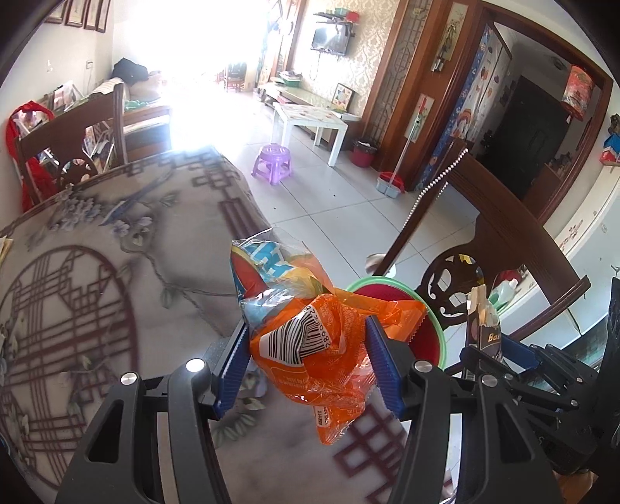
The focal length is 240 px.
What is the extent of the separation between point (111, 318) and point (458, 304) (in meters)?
0.680

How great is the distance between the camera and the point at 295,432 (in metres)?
0.208

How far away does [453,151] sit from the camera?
1.303 ft

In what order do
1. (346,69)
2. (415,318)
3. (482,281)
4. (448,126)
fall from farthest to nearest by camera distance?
(346,69)
(448,126)
(482,281)
(415,318)

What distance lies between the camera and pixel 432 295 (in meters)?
0.522

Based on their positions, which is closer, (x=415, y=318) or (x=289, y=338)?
(x=289, y=338)

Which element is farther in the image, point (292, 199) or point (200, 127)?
point (200, 127)

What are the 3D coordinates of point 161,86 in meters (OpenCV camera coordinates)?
(-1.903, -2.245, 1.980)

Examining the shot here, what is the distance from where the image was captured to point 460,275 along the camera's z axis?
1.485 ft

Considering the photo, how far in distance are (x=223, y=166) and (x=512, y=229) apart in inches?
24.87

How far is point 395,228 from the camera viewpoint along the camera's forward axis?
67.75 inches

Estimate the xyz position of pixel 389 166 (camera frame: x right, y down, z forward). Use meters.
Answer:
(0.786, -0.935, 2.134)

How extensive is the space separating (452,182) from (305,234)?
1.107 meters

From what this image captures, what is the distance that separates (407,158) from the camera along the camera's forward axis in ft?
6.388

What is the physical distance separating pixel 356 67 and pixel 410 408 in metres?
2.961

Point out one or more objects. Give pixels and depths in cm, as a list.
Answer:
- crinkled orange plastic wrapper [314,349]: 9.7 cm

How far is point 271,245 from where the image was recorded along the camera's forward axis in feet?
0.394

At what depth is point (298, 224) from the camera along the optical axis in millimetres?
1525
